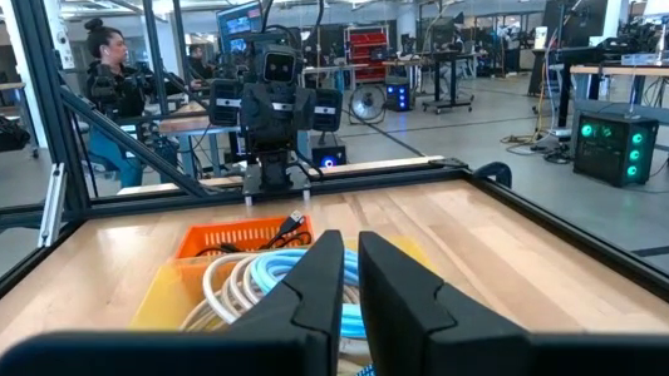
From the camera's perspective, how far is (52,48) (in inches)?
25.20

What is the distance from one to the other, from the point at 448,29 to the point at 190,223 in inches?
202.20

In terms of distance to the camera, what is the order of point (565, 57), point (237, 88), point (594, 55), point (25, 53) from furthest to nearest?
point (565, 57) > point (594, 55) > point (25, 53) > point (237, 88)

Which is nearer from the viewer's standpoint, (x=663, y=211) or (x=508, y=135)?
(x=663, y=211)

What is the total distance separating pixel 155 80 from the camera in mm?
2066

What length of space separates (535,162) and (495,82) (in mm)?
2142

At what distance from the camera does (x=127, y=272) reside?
525mm

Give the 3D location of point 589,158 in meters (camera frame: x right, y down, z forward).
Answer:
(2.099, -0.246, 3.444)

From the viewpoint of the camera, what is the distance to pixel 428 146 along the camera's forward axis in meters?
4.10

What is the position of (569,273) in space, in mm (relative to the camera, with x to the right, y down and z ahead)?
(262, 96, 469)

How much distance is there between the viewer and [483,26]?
17.028 feet

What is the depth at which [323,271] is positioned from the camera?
0.260 feet

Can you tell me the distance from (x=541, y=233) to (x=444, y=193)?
20.1 cm

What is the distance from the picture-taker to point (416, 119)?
5184 millimetres

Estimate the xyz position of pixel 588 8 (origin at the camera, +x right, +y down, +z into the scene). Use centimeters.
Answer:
(232.4, -165.6, 379.0)

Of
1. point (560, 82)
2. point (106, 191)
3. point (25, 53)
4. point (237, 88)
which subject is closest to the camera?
point (237, 88)

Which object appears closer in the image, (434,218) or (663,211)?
(434,218)

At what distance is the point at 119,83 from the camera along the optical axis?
2004mm

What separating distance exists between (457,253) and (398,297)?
480 mm

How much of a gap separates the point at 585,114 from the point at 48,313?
12.899 ft

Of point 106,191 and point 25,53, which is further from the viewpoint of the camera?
point 106,191

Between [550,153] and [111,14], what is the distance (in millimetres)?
4687

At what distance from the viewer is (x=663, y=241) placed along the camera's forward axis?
2294 millimetres
